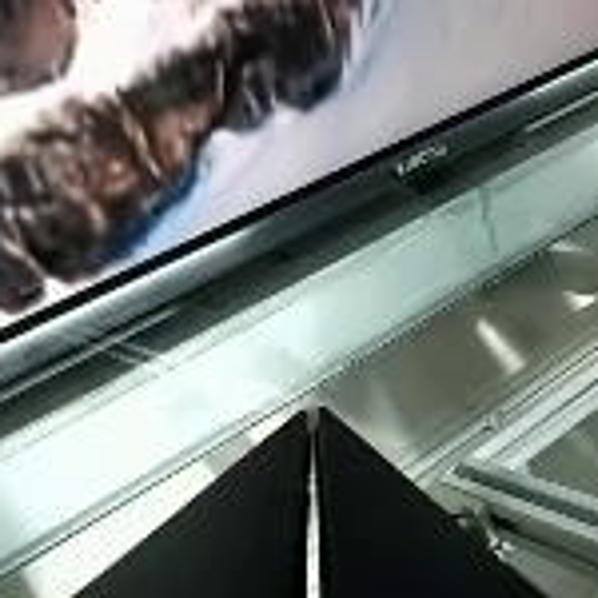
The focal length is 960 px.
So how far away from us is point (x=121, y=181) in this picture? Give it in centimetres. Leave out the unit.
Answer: 32.2
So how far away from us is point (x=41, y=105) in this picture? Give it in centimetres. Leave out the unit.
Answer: 30.6
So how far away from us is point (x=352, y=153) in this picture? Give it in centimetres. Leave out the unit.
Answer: 37.3
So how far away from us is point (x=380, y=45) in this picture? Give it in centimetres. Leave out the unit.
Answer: 37.5
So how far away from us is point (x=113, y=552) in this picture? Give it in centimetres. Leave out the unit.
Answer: 32.9
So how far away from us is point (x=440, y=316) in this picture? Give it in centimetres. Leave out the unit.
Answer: 39.8
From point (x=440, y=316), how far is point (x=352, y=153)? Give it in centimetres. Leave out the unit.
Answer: 7.9
